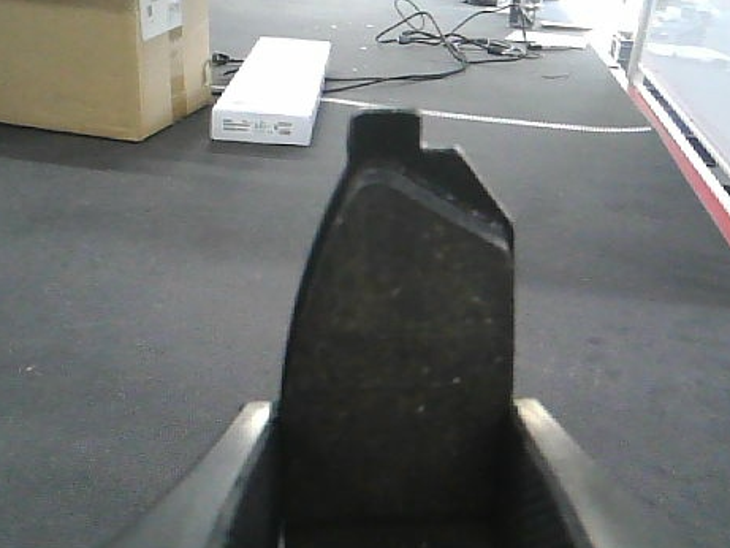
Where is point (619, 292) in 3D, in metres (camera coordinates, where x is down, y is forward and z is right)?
(0.018, 0.756, 0.248)

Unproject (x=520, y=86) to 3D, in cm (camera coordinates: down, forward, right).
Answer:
(-38.1, 157.5, 31.4)

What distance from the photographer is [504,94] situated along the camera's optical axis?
1.49m

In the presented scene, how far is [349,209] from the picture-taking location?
0.12 metres

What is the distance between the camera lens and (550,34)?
2207 mm

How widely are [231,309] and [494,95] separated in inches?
37.42

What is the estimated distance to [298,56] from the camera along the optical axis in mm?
1409

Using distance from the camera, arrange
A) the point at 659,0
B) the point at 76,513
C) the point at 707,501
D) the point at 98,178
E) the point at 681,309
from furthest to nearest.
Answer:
1. the point at 659,0
2. the point at 98,178
3. the point at 681,309
4. the point at 707,501
5. the point at 76,513

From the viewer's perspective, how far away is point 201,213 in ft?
2.85

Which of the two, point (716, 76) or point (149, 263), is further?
point (716, 76)

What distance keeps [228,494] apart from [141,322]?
579 mm

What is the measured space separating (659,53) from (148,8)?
1044 millimetres

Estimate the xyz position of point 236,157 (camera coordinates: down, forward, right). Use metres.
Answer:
(-0.155, 1.044, -0.171)

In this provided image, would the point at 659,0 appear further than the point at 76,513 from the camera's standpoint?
Yes

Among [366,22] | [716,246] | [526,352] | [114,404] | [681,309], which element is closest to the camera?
[114,404]

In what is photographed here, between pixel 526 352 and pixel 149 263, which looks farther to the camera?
pixel 149 263

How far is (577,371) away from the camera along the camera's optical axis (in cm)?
62.0

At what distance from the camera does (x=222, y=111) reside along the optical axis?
3.578 feet

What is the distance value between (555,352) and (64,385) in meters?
0.38

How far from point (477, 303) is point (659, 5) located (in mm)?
1721

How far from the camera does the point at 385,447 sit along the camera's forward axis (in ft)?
0.40

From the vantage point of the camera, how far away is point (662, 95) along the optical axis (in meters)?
1.50

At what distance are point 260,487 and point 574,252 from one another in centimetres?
76.8
